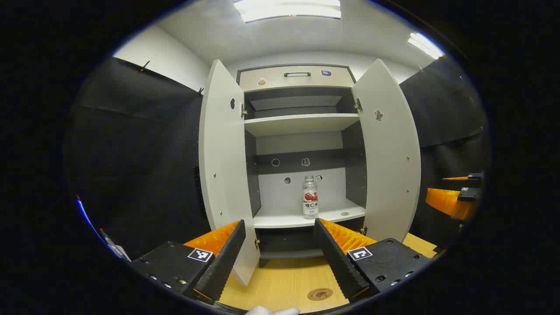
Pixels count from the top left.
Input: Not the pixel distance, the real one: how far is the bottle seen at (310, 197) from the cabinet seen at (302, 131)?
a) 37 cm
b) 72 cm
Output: a) 37 cm
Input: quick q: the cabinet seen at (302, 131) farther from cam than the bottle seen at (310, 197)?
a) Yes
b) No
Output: a) Yes
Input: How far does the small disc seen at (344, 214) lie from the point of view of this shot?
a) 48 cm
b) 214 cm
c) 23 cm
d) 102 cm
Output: a) 48 cm
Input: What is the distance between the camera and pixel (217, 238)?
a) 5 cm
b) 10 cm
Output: b) 10 cm
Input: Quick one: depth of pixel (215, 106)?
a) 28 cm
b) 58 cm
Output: a) 28 cm
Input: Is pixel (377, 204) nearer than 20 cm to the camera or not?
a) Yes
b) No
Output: b) No
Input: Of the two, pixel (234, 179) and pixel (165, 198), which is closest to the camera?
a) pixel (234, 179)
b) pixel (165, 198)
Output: a) pixel (234, 179)
